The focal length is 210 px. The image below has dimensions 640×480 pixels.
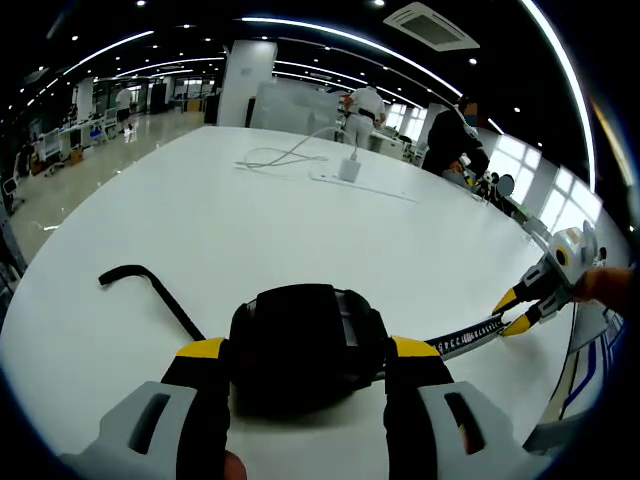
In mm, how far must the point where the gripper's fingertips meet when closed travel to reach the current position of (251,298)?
87

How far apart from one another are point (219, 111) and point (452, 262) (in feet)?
15.64

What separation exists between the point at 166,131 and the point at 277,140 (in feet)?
13.35

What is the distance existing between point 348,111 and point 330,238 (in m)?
2.64

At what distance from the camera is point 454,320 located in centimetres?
20.7

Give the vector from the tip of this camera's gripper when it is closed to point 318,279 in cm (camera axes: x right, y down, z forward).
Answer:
(0.0, -2.2, 10.1)

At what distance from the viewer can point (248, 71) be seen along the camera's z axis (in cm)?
309.1

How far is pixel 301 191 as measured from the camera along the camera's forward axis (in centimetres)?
38.1

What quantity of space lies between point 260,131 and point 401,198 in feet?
2.19

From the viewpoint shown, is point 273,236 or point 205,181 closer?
point 273,236

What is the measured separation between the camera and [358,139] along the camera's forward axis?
2453 millimetres

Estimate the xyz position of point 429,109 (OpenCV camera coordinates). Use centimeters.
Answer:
(338.2, -396.3, 463.9)

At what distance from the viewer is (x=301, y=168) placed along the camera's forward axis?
49.0cm

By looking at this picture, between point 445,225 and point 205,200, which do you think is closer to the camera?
point 205,200

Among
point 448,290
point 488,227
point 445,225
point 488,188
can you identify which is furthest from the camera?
point 488,188

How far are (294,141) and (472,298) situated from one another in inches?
29.96

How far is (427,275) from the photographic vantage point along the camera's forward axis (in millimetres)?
266

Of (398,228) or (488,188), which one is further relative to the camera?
(488,188)

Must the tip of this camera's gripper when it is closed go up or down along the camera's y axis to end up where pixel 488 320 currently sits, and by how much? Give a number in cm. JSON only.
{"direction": "down", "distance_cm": 4.2}

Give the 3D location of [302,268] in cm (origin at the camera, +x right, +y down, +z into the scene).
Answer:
(-1.3, 2.6, 22.3)

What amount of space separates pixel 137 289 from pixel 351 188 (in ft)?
1.43

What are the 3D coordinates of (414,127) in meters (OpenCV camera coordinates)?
(3.006, -3.510, 5.178)

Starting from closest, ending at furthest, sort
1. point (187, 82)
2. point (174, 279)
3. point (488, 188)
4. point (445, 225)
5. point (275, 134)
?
point (174, 279)
point (445, 225)
point (275, 134)
point (488, 188)
point (187, 82)

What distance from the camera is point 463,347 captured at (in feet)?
0.54

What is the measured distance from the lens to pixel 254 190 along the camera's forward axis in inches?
13.49

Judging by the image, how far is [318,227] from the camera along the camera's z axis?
296 mm

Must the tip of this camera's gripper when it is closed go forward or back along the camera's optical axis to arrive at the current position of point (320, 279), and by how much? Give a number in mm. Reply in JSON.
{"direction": "forward", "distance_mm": 102}
